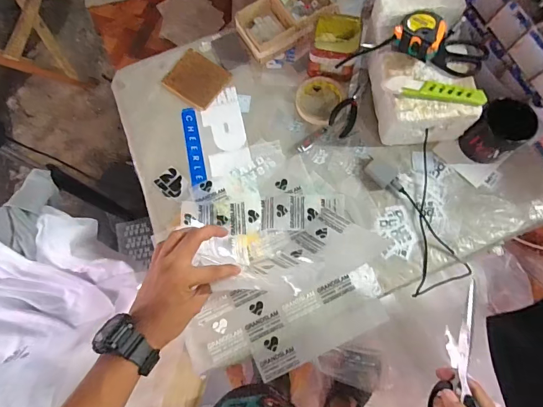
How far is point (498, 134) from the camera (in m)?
0.587
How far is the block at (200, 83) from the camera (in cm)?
73.5
